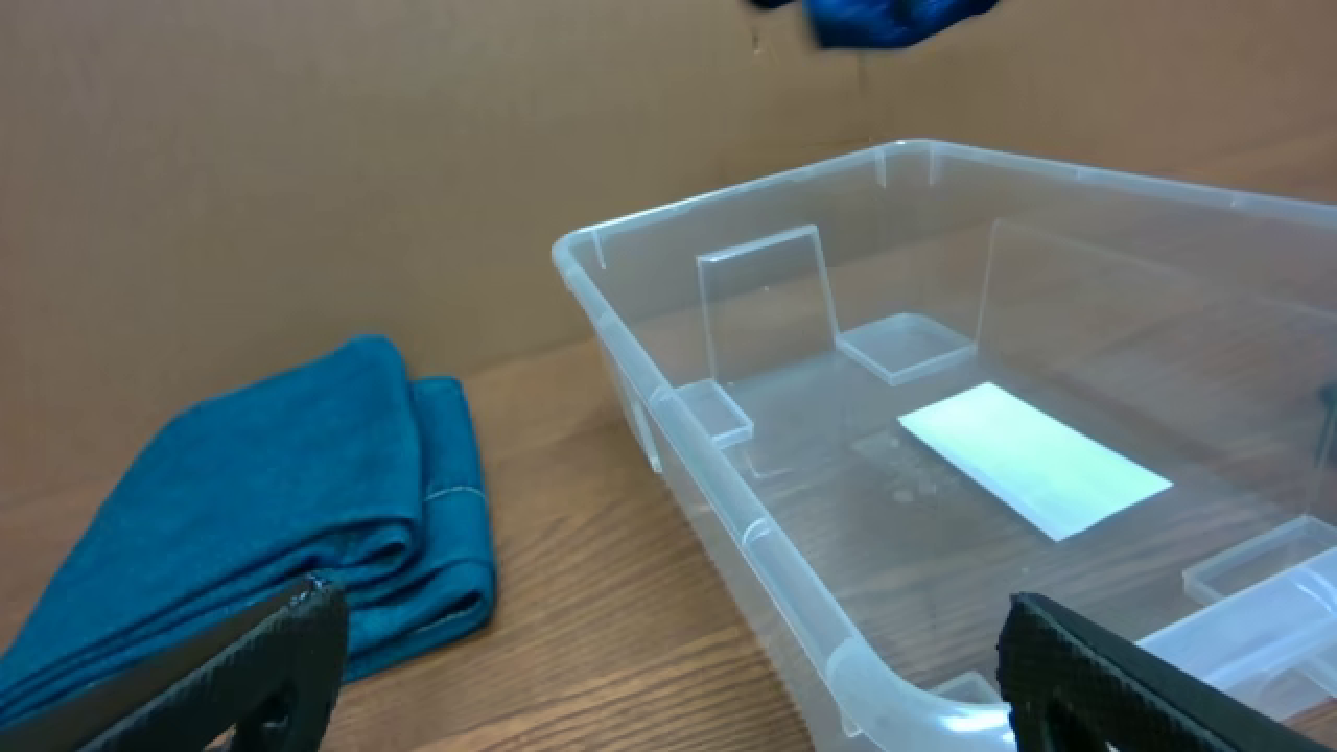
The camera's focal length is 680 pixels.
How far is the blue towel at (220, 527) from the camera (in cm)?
38.2
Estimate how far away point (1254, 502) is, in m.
0.31
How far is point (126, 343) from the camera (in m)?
0.52
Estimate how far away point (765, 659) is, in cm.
28.9
